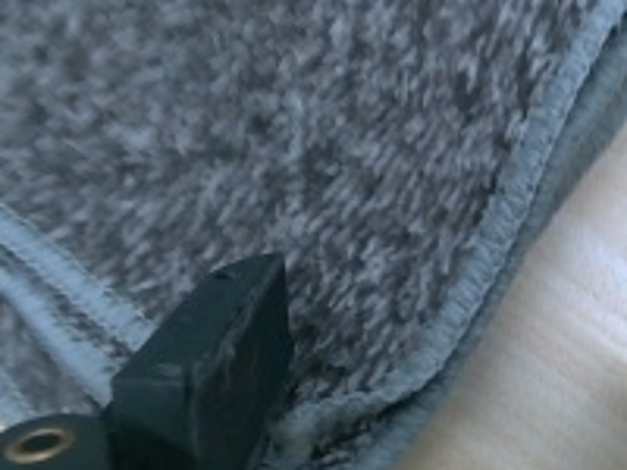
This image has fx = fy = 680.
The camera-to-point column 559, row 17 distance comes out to 10.7 centimetres.
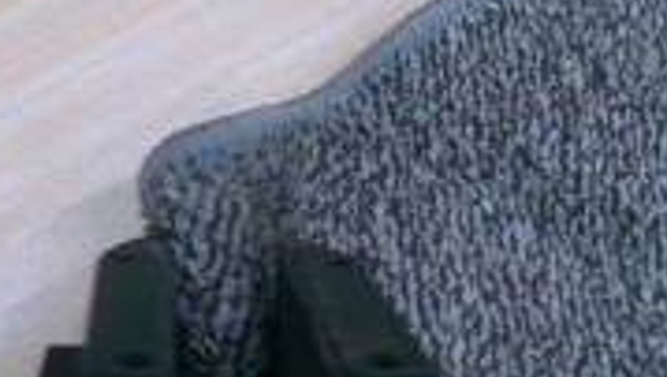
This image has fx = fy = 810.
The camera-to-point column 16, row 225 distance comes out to 11.5 centimetres.
